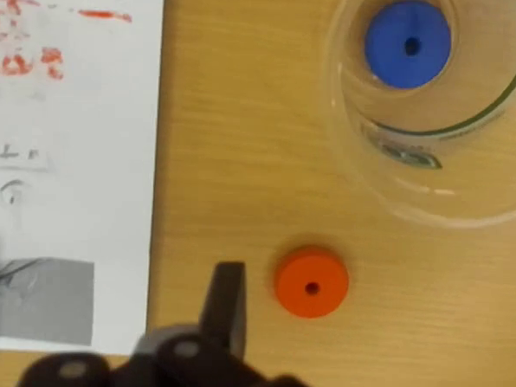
If image x increased to the left instead, would the x of the orange disc at (312, 274) minus the x of the blue disc at (409, 41) be positive or negative?
Answer: positive
Is it untrue that the orange disc at (312, 274) is not right of the blue disc at (409, 41)?
Answer: no
If this picture were rotated 90 degrees clockwise, which of the blue disc at (409, 41) or the orange disc at (312, 274) would be further left?
Answer: the orange disc
